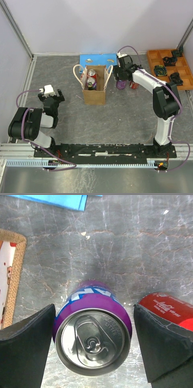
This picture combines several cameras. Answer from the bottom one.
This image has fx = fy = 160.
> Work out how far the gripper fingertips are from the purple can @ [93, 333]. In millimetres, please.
41
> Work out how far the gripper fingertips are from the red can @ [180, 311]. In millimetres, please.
79
